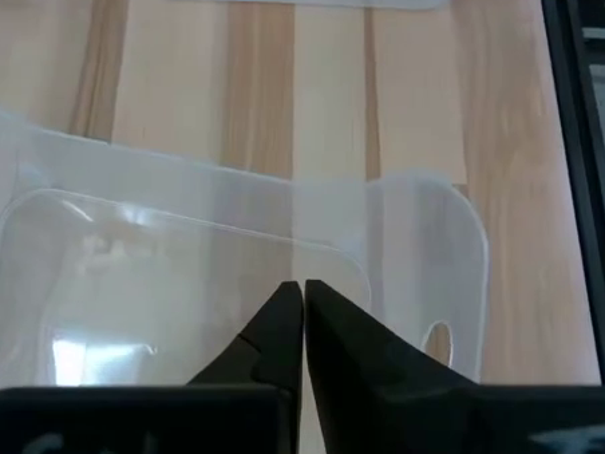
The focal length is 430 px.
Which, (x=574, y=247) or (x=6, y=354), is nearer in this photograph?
(x=6, y=354)

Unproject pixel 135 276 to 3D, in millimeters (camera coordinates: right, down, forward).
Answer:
(-76, 23, 192)

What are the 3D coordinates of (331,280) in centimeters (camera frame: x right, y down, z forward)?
(1.3, 2.5, 20.3)

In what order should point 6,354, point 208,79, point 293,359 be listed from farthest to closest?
point 208,79 > point 6,354 > point 293,359

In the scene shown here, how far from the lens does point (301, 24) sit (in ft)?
0.773

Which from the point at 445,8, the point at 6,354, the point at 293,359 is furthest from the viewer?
the point at 445,8

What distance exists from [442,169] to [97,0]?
0.670ft

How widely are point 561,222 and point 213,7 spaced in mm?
212

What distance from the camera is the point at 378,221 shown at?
213 millimetres

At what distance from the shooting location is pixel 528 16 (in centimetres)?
25.5

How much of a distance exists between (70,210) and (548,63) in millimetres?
262

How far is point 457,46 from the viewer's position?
244 mm

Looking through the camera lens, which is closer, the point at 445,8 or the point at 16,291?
the point at 16,291

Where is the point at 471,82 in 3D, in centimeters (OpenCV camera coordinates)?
(9.0, -7.7, 23.9)

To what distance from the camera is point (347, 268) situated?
0.205 m

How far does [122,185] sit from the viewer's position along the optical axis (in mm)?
201

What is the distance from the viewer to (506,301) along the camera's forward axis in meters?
0.211

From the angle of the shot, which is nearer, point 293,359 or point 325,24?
point 293,359

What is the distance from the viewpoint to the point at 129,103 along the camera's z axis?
8.35 inches

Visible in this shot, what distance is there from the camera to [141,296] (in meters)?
0.190

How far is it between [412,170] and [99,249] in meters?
0.156

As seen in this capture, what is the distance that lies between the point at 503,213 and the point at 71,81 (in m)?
0.228

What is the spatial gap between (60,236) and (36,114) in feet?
0.215
